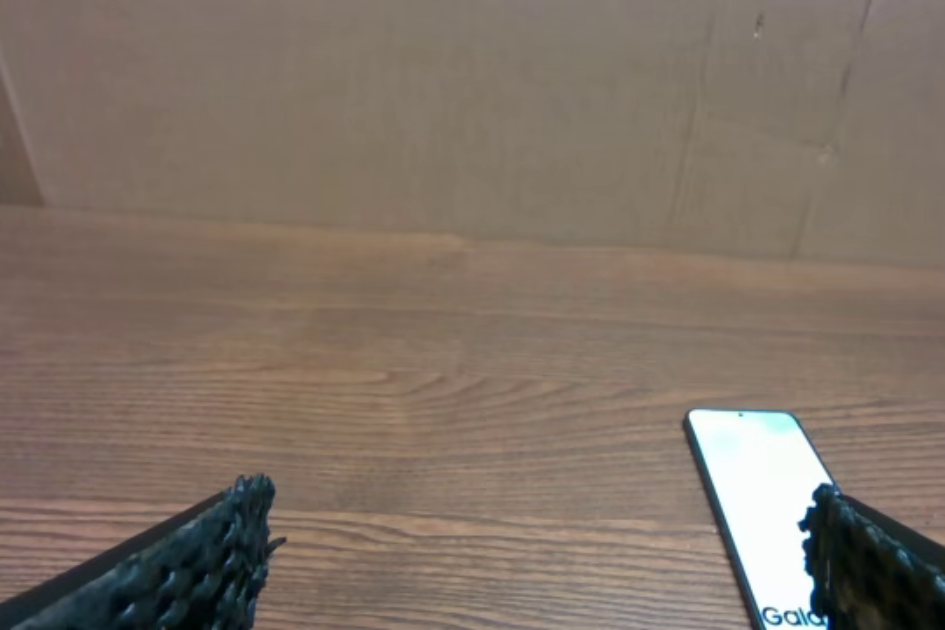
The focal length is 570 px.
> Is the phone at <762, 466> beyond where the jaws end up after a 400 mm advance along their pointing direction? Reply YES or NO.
NO.
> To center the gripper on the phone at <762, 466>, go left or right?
I'd say right.
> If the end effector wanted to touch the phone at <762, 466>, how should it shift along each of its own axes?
You'd move 129 mm right, 154 mm down and 191 mm forward.
